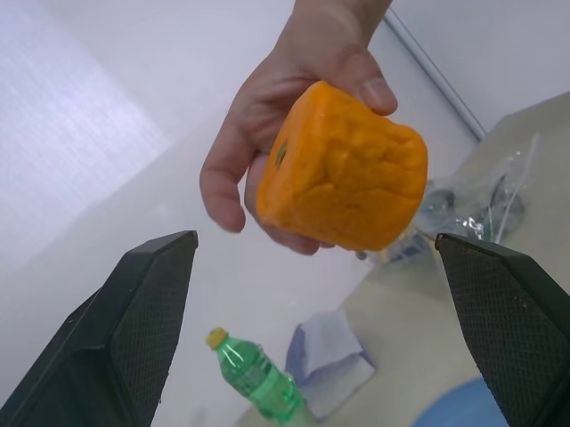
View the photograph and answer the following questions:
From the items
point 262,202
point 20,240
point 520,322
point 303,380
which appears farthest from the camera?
point 20,240

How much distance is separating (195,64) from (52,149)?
0.332 metres

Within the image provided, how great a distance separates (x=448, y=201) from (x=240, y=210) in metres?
0.414

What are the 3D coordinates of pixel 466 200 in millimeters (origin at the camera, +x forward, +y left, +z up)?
(492, -254, 19)

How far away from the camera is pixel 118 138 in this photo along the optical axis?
2.276ft

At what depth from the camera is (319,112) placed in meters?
0.111

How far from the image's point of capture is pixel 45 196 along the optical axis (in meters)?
0.644

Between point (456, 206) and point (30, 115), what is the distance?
751 millimetres

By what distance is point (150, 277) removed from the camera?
0.072m

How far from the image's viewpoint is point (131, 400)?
2.53 inches

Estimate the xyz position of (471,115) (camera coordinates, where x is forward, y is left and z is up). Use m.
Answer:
(1.040, -0.554, 0.297)

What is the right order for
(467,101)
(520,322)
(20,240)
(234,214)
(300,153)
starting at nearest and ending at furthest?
1. (520,322)
2. (300,153)
3. (234,214)
4. (20,240)
5. (467,101)

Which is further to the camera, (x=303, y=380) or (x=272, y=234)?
(x=303, y=380)

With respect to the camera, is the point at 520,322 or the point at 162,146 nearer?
the point at 520,322

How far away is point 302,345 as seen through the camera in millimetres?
492

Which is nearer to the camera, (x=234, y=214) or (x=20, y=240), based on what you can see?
(x=234, y=214)

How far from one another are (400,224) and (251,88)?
122 millimetres

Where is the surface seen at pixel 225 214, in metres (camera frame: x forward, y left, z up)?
(0.193, 0.033, 0.000)

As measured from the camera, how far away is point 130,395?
6.4cm

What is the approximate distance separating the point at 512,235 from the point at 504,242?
0.014 metres

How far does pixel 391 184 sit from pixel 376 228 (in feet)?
0.054

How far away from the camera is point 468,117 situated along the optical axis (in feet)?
3.320

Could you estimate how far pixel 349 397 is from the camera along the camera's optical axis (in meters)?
0.442
